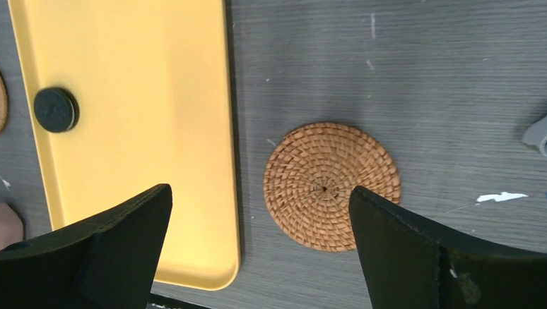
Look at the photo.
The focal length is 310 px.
(1) The woven coaster at 331,185 from point 408,221, distance?
Solution: Approx. 14.5 centimetres.
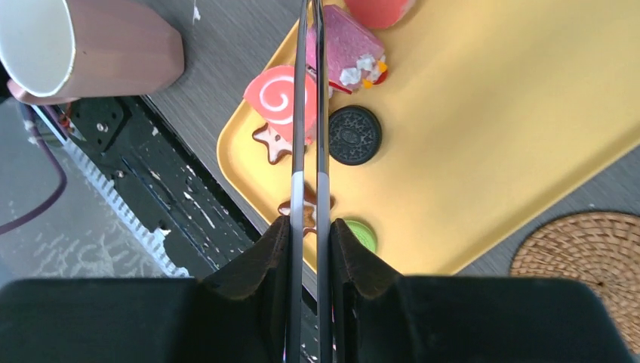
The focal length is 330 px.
(2) Point 562,222 from the pink swirl roll at 275,91, distance?
Solution: Approx. 22.1 centimetres.
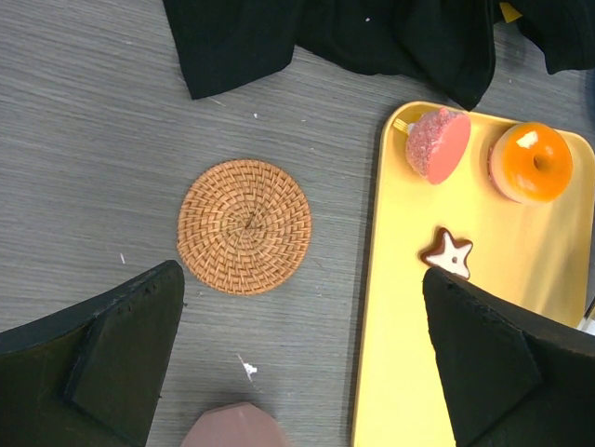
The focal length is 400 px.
(3) Point 290,115 from the black cloth at 350,38, distance?
Solution: Approx. 7.0 centimetres.
